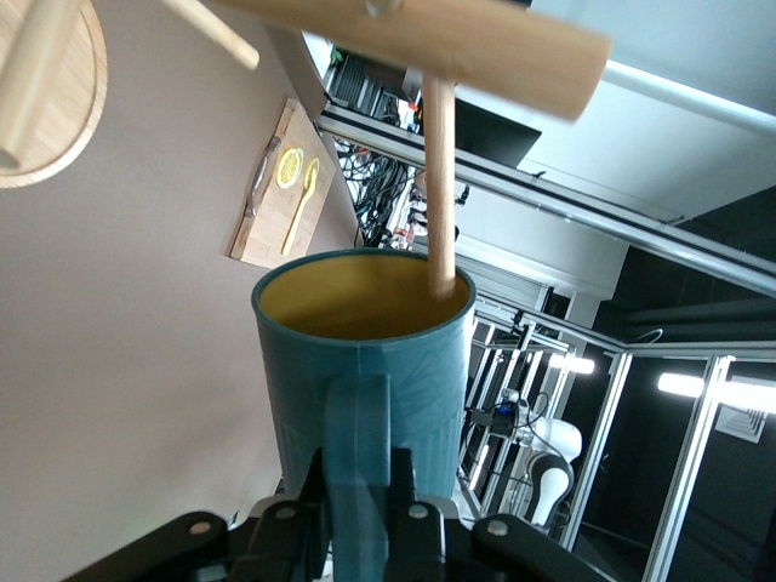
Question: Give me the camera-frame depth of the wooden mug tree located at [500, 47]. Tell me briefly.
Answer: 12.4 centimetres or so.

